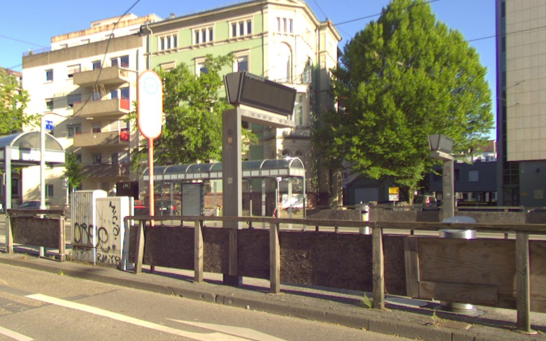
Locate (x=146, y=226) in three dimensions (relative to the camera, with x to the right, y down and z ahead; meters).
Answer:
(-2.24, 0.96, 8.10)

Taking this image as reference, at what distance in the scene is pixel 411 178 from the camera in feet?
115

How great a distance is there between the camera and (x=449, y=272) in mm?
5377

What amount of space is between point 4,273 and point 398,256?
7326 mm

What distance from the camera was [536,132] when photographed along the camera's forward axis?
36080 millimetres

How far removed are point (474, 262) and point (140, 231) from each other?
5209 mm

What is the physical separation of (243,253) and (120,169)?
113 feet

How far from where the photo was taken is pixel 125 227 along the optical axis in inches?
332

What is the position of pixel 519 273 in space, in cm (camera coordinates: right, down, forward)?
(240, 100, 504)

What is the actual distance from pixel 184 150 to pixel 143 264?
25.1 meters

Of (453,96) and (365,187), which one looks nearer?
(453,96)

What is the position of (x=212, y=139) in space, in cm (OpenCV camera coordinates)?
(-390, -191, 3006)

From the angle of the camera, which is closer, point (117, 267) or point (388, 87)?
point (117, 267)

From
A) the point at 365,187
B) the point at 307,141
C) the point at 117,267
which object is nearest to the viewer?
the point at 117,267

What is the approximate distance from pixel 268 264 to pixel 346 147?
82.7 ft

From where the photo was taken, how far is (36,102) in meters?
44.1

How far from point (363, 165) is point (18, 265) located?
82.6 ft

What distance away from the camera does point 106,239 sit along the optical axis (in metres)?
8.56

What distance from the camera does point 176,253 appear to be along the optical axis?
298 inches

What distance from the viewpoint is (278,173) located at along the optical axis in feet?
62.4

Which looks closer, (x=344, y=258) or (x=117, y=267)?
(x=344, y=258)

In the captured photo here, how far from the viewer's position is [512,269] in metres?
5.08

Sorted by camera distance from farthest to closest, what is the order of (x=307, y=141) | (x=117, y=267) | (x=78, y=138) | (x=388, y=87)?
(x=78, y=138)
(x=307, y=141)
(x=388, y=87)
(x=117, y=267)
